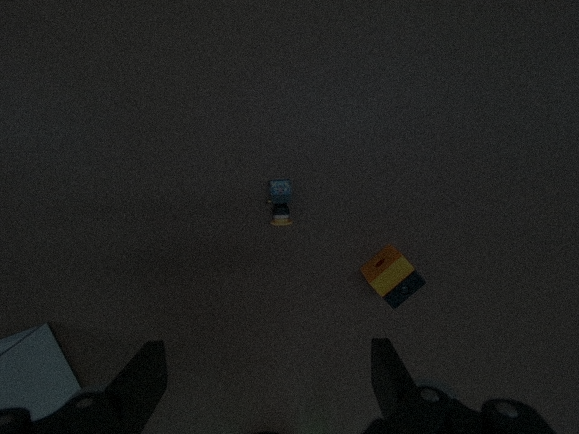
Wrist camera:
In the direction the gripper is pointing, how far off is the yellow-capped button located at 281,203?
43.4 cm
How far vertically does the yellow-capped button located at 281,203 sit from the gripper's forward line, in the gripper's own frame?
3.4 cm up
